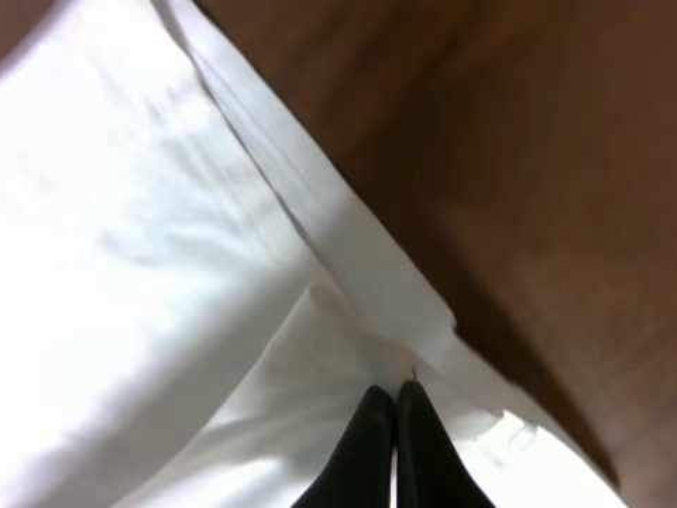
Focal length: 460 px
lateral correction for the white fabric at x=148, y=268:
Left
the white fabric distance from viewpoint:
0.19 m
